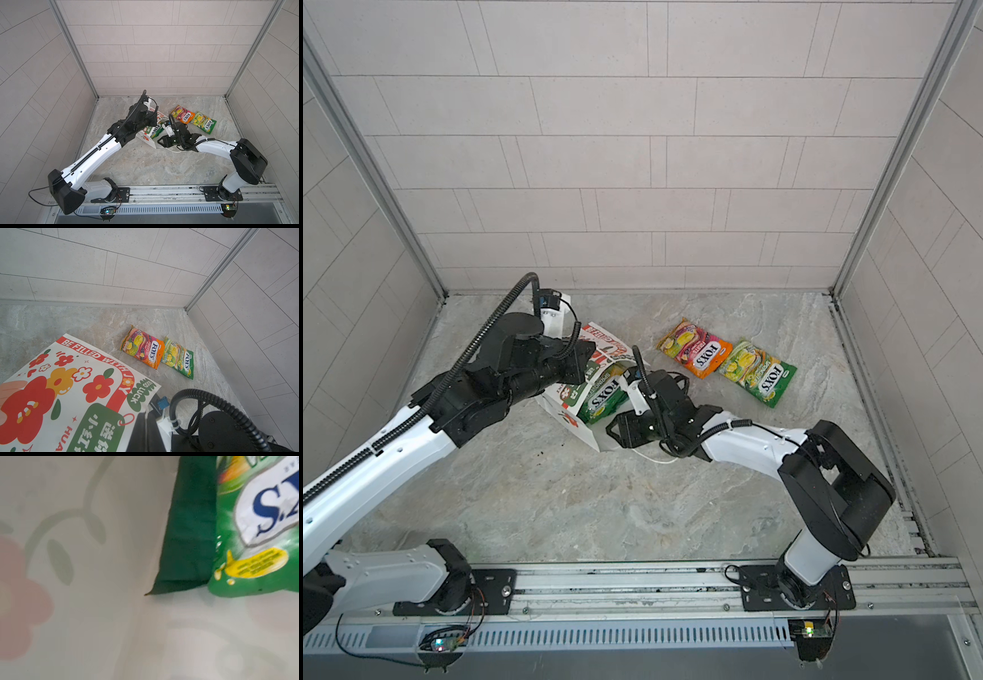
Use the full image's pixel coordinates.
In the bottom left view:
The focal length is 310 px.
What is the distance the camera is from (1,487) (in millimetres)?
142

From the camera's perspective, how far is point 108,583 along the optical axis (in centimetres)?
16.2

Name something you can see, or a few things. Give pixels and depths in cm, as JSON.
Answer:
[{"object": "dark green crisp bag", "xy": [191, 500], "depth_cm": 19.1}]

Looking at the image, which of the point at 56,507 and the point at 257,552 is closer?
the point at 257,552

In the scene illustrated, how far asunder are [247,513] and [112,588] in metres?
0.074

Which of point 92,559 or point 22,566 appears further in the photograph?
point 92,559

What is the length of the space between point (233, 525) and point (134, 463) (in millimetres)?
86

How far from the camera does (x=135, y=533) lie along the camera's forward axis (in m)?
0.185

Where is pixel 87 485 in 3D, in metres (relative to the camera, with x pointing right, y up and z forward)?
(-0.028, 0.038, 0.171)

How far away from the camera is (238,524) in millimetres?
137

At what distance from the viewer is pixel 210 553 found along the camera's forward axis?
160mm

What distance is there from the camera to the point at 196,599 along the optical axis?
160 mm

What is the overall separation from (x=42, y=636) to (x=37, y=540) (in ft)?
0.121

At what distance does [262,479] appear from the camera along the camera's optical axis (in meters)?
0.130

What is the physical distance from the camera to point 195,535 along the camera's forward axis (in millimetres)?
173

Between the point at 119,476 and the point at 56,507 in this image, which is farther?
the point at 119,476

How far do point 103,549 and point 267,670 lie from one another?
0.317ft

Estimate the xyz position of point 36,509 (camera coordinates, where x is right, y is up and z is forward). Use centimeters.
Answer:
(-4.3, 2.3, 14.9)
